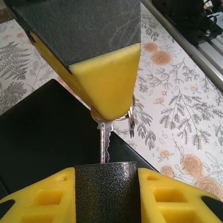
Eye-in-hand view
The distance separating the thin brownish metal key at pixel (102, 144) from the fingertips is 17 mm.
